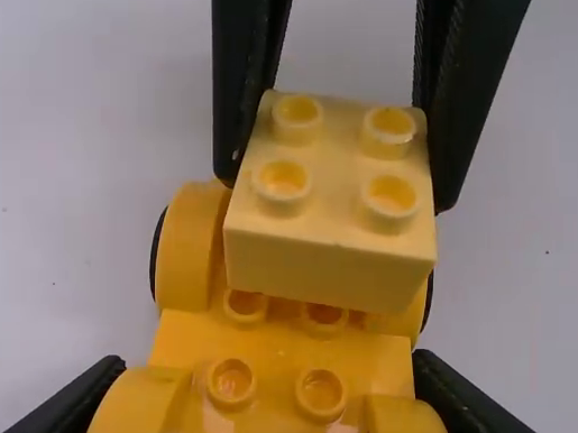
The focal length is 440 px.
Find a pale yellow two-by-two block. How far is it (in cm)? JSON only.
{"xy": [332, 164], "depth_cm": 7.6}
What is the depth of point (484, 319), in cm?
11.0
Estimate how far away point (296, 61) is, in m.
0.186
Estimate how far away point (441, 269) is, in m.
0.119
